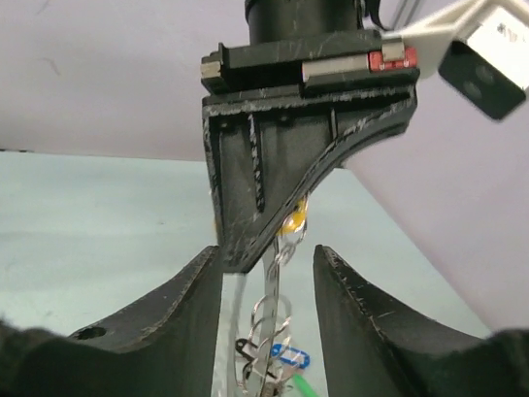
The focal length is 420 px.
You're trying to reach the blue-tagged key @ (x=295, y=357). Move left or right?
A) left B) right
B) right
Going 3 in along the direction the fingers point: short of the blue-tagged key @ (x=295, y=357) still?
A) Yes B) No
A) Yes
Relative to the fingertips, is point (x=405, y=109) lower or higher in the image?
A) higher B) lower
A) higher
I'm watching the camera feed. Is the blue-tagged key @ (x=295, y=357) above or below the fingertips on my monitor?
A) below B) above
A) below
